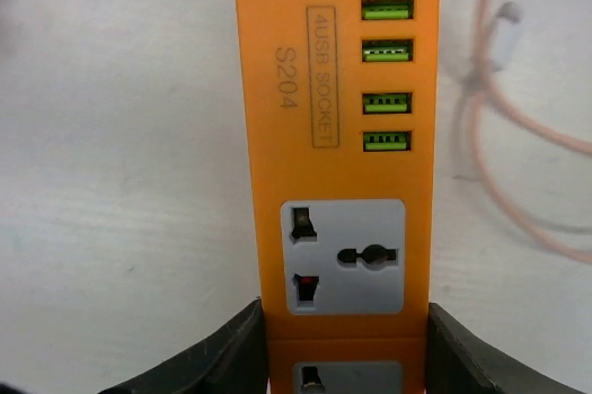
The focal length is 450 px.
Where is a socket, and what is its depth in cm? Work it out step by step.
Pixel: (344, 247)
Edges: (285, 258), (404, 256)
Span in pixels = sqrt((404 - 285)^2 + (258 - 256)^2) = 119 px
True span: about 3.3 cm
Distance = focal length * true span / span in pixels = 450 * 3.3 / 119 = 12.5 cm
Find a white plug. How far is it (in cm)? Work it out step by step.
Pixel: (506, 28)
Edges: (490, 32), (518, 41)
Span in pixels = sqrt((518 - 490)^2 + (41 - 32)^2) = 29 px
True span: about 1.0 cm
Distance = focal length * true span / span in pixels = 450 * 1.0 / 29 = 15.5 cm
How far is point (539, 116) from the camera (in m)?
0.158
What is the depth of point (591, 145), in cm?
16.2
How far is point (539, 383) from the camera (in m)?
0.081
